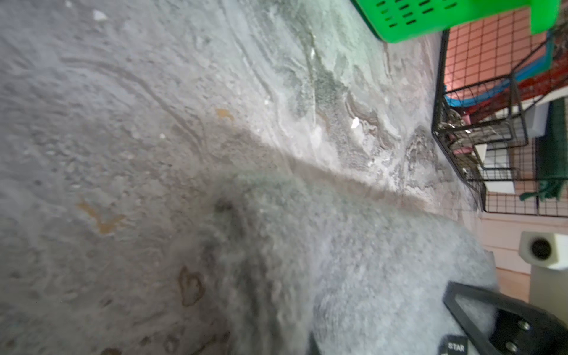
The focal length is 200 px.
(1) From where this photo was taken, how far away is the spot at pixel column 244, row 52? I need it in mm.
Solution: 102 mm
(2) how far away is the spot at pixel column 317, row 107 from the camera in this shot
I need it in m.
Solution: 0.135 m
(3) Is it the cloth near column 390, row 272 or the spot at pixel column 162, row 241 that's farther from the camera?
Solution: the cloth near column 390, row 272
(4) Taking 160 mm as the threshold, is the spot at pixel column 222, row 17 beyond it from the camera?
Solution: no
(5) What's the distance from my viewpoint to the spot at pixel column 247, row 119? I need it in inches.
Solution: 4.0 in
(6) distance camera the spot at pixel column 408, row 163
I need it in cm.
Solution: 22.5 cm
